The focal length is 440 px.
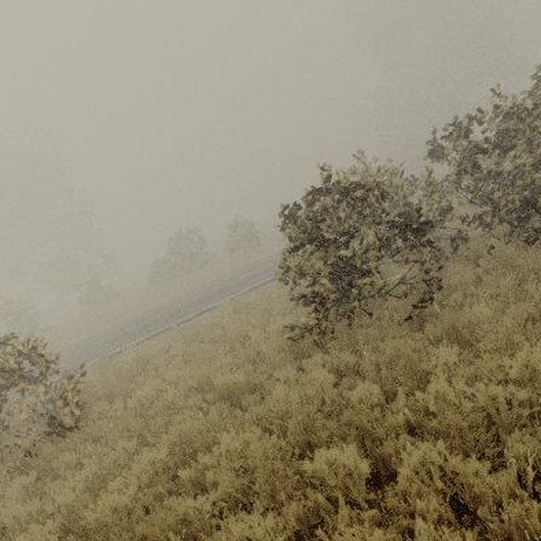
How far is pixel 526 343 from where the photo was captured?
16.8ft

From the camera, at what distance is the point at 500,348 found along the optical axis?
619 cm

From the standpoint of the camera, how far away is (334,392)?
6.22m

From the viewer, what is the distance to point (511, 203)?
872cm

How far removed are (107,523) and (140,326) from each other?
42.2 ft

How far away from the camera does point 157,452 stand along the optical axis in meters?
6.12

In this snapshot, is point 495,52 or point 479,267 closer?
point 479,267

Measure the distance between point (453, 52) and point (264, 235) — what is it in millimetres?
23137

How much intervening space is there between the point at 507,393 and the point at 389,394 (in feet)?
5.80

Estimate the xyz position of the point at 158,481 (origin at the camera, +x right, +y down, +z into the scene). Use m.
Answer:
(-1.53, 2.89, 5.58)

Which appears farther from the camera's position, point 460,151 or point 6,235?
point 6,235

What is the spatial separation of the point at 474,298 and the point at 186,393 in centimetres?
548

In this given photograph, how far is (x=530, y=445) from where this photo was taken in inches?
157

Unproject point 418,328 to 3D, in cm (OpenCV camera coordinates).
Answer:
(248, 106, 800)

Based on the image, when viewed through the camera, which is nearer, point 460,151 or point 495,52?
point 460,151

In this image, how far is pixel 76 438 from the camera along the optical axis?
769cm

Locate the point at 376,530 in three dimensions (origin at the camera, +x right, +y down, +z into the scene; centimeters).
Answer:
(75, 189, 315)

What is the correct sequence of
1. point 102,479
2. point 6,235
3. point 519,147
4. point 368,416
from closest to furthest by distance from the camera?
point 368,416 < point 102,479 < point 519,147 < point 6,235

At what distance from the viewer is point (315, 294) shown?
25.8 feet

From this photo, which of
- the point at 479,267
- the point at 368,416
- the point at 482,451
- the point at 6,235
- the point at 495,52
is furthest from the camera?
the point at 495,52
